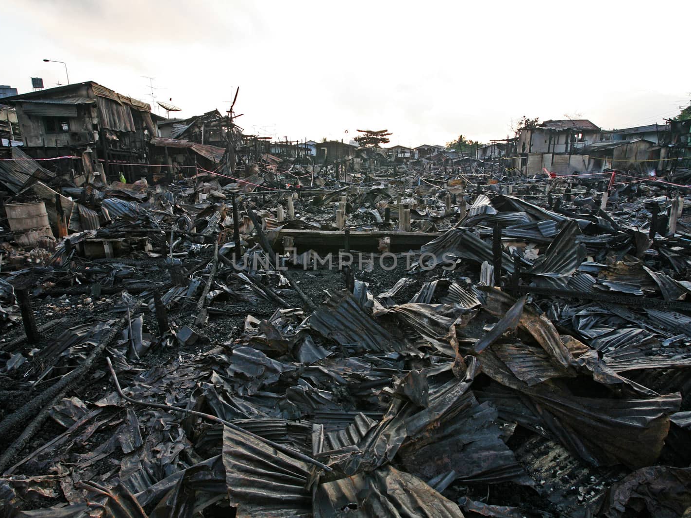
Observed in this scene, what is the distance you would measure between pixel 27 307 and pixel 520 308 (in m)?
6.04

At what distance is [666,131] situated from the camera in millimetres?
32426

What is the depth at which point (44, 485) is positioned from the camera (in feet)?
8.86

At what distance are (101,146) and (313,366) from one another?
72.1 ft

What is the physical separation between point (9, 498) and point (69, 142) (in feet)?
82.4

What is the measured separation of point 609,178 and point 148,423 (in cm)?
2736

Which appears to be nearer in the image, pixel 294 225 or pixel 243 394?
pixel 243 394

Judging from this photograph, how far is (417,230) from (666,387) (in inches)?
308

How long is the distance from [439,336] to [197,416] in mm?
2404

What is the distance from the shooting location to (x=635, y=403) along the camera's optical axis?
2.56 metres

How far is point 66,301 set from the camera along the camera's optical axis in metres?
6.64

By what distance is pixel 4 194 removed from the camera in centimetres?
1186

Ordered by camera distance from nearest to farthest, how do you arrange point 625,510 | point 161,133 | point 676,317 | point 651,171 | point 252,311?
point 625,510
point 676,317
point 252,311
point 651,171
point 161,133

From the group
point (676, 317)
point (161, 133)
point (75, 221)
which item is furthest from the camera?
point (161, 133)

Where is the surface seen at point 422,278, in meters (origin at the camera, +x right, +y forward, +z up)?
(1.43, 6.85, -0.36)

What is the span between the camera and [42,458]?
301 centimetres

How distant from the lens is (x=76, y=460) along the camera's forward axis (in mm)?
3000

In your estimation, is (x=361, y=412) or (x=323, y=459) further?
(x=361, y=412)

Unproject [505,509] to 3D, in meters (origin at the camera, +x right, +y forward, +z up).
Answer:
(0.97, 2.23, -1.52)

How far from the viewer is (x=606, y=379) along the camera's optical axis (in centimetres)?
265

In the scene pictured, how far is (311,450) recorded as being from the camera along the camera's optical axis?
2.73m

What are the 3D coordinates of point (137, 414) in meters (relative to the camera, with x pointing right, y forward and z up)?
(-1.97, 3.44, -1.47)

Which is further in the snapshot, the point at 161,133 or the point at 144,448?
the point at 161,133
